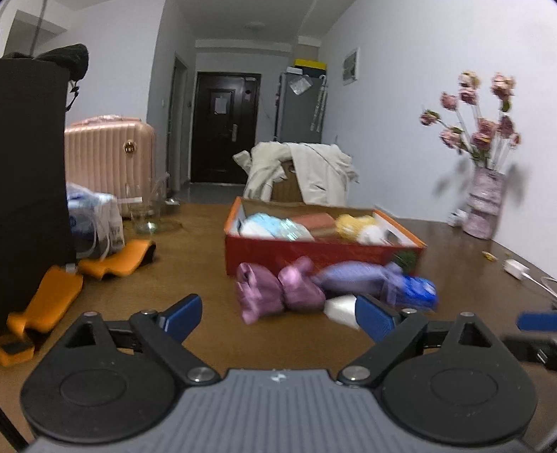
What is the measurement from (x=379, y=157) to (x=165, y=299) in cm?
172.2

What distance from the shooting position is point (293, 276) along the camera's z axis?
31.8cm

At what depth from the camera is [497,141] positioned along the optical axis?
641 millimetres

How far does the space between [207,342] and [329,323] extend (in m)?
0.150

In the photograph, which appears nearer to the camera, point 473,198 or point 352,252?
point 352,252

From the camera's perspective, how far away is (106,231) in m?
0.438

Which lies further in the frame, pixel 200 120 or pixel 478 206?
pixel 200 120

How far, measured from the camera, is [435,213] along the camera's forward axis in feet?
3.675

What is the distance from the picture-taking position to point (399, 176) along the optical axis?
1458 mm

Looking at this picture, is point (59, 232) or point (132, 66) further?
point (132, 66)

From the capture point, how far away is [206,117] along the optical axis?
446.3 centimetres

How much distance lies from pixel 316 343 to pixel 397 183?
4.690 feet

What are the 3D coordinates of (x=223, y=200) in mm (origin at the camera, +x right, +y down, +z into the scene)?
(-791, -370, 3746)

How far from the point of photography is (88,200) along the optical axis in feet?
1.434

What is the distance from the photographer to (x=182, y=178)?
14.541 feet

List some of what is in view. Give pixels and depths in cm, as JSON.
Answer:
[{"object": "white wedge", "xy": [341, 307], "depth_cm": 31.3}, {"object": "pink satin pouch", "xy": [277, 291], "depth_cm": 31.1}]

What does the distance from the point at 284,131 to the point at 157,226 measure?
109.97 inches

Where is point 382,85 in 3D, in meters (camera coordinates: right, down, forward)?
(0.736, -1.008, 1.595)
